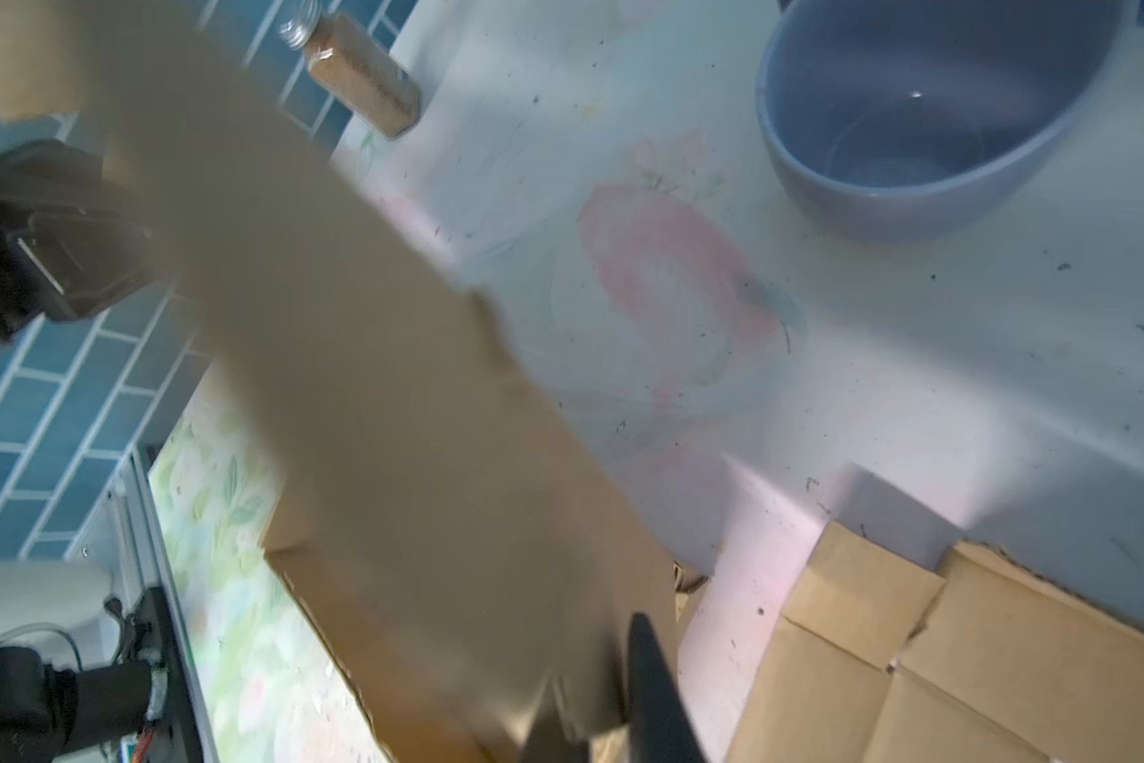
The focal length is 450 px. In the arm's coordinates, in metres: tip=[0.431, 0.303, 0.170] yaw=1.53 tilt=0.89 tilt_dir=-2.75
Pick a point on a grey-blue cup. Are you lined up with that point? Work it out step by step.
Grey-blue cup: at (931, 68)
Spot straight below the gripper: (743, 581)
Error right in the picture ≈ 0.116 m
Error up in the picture ≈ 0.220 m
Picture right, in the arm's axes = (cos(yaw), sin(yaw)) = (cos(1.53), sin(1.53)) = (0.041, 0.999)
Picture up, in the arm's axes = (-sin(yaw), cos(yaw)) = (-0.999, 0.041)
Move = error right × picture right + error up × picture up = 0.116 × (0.041, 0.999) + 0.220 × (-0.999, 0.041) = (-0.215, 0.125) m
New position = tip + move = (0.431, 0.303) + (-0.215, 0.125) = (0.216, 0.428) m
Length of the move = √((-0.215)² + 0.125²) = 0.249 m
Lined up (within 0.02 m)? 0.249 ≥ 0.02, so no
